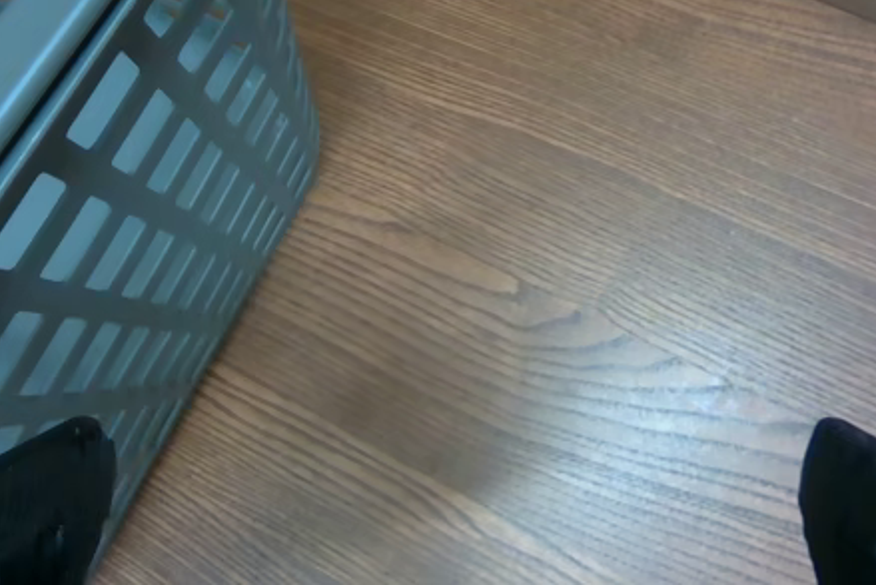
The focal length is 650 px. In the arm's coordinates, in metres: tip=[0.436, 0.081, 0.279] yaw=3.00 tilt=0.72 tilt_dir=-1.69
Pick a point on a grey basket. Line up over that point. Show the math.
Grey basket: at (54, 234)
Where the gripper would land: (458, 418)
Offset right in the picture ≈ -0.102 m
Offset up in the picture ≈ 0.049 m
Picture right, in the arm's axes = (cos(yaw), sin(yaw)) = (cos(3.00), sin(3.00)) = (-0.990, 0.141)
Picture up, in the arm's axes = (-sin(yaw), cos(yaw)) = (-0.141, -0.990)
Move = offset right × picture right + offset up × picture up = -0.102 × (-0.990, 0.141) + 0.049 × (-0.141, -0.990) = (0.094, -0.063) m
Goal = tip + move = (0.436, 0.081) + (0.094, -0.063) = (0.530, 0.018) m
Distance to move = √(0.094² + (-0.063)²) = 0.113 m
Already lined up (within 0.02 m)? 0.113 ≥ 0.02, so no
